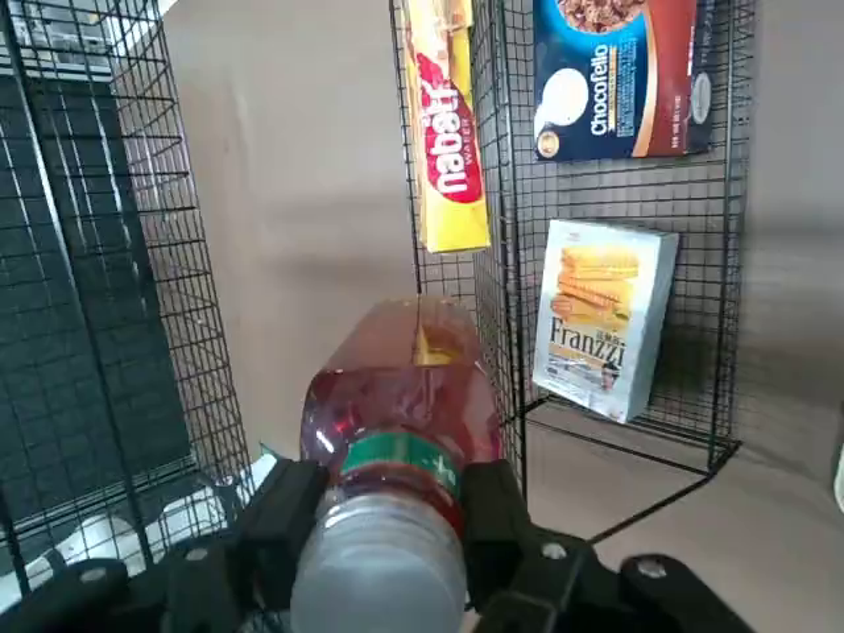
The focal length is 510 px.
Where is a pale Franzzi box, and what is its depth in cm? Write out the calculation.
Pixel: (607, 318)
Endpoints: (588, 408), (615, 226)
Span in the image = sqrt((615 - 588)^2 + (408 - 226)^2) = 184 px
True span ≈ 15.8 cm
Distance = focal length * true span / span in the image = 510 * 15.8 / 184 = 43.8 cm
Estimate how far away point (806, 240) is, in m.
0.347
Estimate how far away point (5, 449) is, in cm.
137.9
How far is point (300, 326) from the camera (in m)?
0.920
